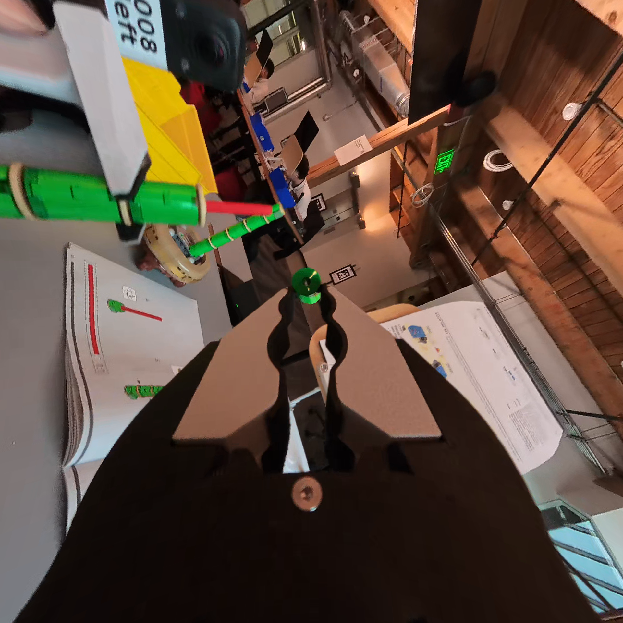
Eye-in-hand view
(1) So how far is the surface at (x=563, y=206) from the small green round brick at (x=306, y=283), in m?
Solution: 3.64
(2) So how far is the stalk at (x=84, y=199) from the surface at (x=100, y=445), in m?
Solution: 0.19
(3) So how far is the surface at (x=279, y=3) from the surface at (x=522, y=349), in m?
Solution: 7.49
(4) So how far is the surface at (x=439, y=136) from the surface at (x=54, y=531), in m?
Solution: 4.60
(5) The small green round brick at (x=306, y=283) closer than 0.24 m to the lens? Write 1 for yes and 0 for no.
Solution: 1
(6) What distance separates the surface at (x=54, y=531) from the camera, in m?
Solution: 0.16
